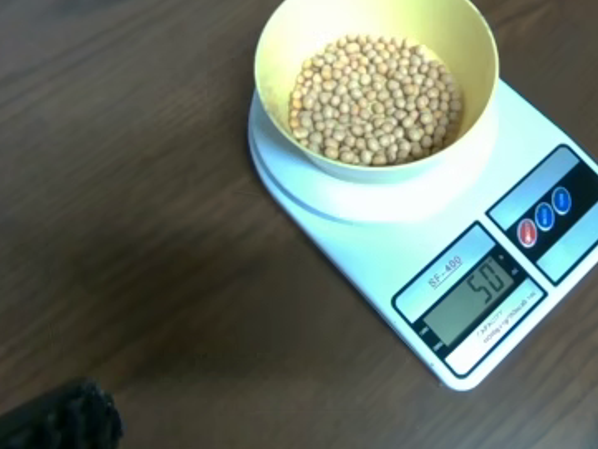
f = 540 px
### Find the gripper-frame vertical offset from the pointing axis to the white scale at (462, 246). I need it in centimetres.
6.7 centimetres down

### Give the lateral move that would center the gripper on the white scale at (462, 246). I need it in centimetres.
5.1 centimetres to the right

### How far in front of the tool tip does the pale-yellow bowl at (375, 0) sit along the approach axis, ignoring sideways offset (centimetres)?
About 25.0 centimetres

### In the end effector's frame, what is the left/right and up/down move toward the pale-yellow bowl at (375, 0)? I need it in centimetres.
0.3 centimetres to the right, then 5.3 centimetres up

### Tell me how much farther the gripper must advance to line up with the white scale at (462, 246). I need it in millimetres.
About 187 millimetres

